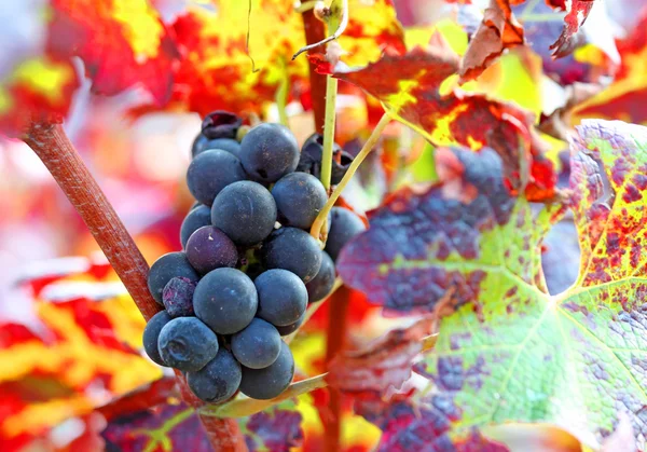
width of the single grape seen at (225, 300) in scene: 1.4 cm
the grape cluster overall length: 6.6 cm
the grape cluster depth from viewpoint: 24.9 cm
